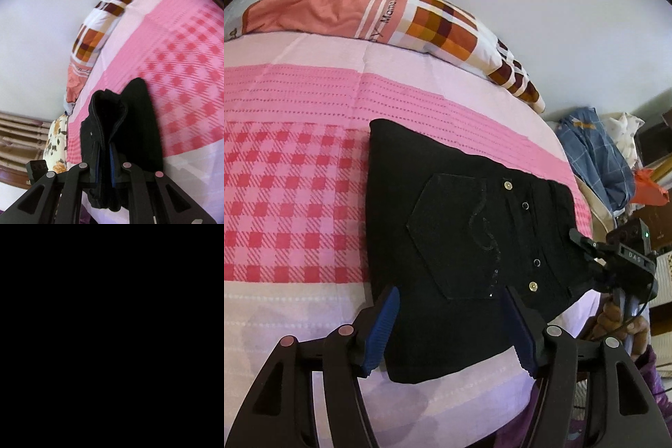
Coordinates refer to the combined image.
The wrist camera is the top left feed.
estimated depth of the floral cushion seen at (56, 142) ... 81.6 centimeters
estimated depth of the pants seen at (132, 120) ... 16.0 centimeters
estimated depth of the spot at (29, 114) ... 105.3 centimeters
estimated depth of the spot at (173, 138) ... 11.0 centimeters
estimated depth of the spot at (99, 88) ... 36.4 centimeters
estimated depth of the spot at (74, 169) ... 6.8 centimeters
